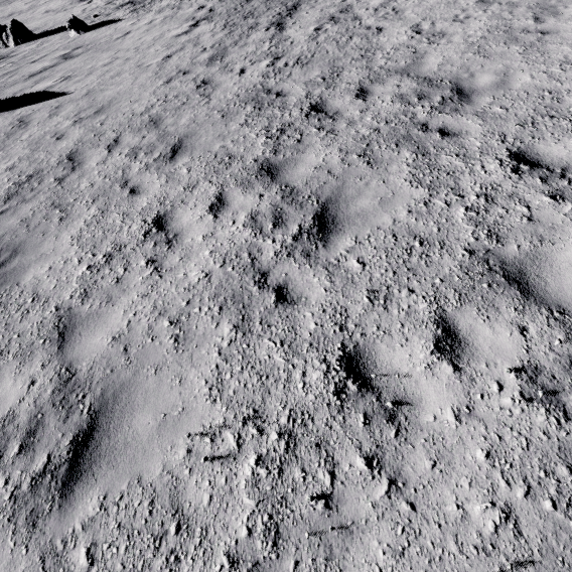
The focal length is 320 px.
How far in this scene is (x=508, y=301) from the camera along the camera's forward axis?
3.54 metres

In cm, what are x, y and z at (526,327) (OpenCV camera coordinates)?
(254, 44, 334)

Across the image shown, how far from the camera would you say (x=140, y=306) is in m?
4.57

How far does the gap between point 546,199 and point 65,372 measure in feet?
21.8

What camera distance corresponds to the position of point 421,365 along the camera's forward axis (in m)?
3.36

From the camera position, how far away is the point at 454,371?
3253 millimetres

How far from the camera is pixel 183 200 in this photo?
19.1 feet

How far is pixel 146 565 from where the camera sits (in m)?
2.91

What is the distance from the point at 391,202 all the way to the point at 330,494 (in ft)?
12.6

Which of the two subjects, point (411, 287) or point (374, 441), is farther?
point (411, 287)

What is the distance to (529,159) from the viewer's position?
15.3 ft

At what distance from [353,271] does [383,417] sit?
5.95ft

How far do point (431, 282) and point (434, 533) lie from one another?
248 cm

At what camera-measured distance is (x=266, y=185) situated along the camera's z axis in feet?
18.4

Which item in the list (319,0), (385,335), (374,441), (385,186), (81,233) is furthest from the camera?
(319,0)

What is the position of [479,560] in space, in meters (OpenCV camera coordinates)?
(1.51, 2.13, 2.47)

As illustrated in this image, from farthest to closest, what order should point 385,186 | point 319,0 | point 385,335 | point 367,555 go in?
1. point 319,0
2. point 385,186
3. point 385,335
4. point 367,555

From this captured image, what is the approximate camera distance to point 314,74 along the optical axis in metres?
7.98

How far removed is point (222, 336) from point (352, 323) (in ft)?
5.33

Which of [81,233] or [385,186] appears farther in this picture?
[81,233]

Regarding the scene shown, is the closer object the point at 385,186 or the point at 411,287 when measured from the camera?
the point at 411,287

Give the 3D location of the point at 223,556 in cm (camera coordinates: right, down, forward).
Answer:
(-54, 235, 283)

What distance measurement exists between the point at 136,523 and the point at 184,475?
56 cm
